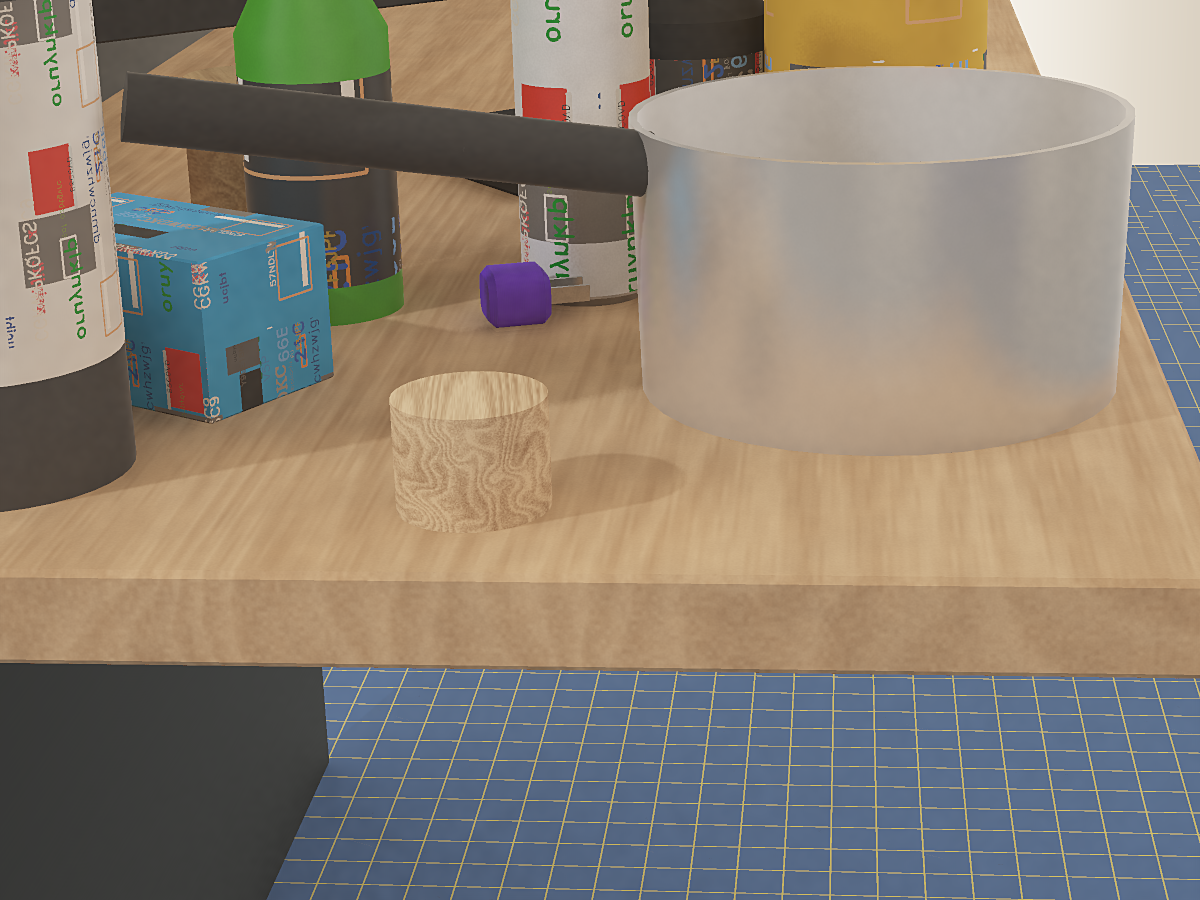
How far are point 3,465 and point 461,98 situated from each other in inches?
26.36

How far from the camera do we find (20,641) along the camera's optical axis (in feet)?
2.290

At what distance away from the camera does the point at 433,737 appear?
2.689 meters

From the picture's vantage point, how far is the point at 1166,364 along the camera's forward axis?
154.49 inches

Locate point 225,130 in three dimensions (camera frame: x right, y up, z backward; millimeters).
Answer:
(-117, 100, -748)

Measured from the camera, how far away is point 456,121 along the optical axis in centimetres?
76.8

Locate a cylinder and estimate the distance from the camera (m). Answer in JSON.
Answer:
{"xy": [471, 451], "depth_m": 0.700}

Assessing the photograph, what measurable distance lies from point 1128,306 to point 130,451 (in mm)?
386

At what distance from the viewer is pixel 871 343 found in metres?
0.749

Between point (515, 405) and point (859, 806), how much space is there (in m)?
1.859

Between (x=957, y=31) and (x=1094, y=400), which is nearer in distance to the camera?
(x=1094, y=400)

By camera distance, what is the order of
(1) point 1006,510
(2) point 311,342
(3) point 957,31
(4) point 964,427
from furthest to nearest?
(3) point 957,31 → (2) point 311,342 → (4) point 964,427 → (1) point 1006,510

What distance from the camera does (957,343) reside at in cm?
75.0

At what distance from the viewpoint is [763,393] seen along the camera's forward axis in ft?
2.519

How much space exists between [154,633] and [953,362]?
0.855 ft

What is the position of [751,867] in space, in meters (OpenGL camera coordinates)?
(0.151, -0.417, -2.387)

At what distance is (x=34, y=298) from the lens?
72.3cm

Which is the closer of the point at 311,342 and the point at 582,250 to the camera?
the point at 311,342

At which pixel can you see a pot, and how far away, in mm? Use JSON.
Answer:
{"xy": [797, 249], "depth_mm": 745}
